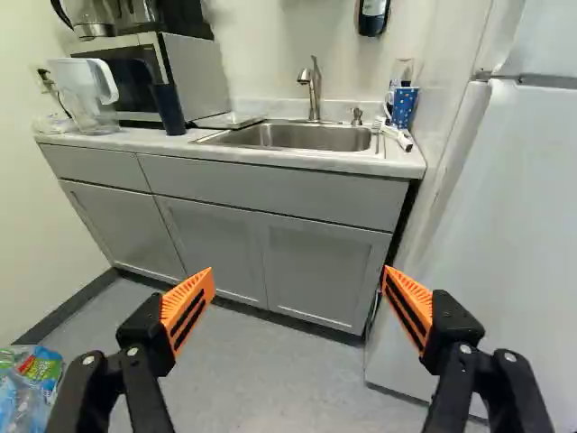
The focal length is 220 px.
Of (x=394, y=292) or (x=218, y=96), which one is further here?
(x=218, y=96)

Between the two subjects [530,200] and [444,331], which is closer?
[444,331]

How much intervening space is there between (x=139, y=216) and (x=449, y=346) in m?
1.13

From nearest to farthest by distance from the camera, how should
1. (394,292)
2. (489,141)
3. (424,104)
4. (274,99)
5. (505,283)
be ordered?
(394,292)
(489,141)
(505,283)
(424,104)
(274,99)

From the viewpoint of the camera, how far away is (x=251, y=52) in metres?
1.00

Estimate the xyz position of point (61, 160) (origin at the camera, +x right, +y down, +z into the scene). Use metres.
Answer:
(-1.015, -0.284, 0.902)

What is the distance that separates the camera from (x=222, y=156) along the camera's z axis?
26.11 inches

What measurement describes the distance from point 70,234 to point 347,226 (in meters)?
1.39

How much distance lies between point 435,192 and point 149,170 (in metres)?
0.89

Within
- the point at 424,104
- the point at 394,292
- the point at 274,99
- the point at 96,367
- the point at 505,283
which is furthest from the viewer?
the point at 274,99

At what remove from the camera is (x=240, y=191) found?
71.2 centimetres

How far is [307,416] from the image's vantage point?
73.9 cm

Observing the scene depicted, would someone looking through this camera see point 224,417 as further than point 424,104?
Yes

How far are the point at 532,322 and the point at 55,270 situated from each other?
6.050ft

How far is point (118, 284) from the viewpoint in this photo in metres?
1.23

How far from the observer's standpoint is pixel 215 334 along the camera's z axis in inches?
38.51

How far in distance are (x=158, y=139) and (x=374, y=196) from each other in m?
0.77

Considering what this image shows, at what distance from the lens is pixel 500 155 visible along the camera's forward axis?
322 mm

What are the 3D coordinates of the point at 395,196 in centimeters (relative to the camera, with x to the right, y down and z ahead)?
(25.9, -7.8, 56.8)

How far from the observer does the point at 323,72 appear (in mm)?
965

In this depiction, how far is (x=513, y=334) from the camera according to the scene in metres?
0.52

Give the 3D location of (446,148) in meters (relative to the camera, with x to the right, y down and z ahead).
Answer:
(0.277, -0.144, 0.397)

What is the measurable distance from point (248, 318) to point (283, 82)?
1.15m
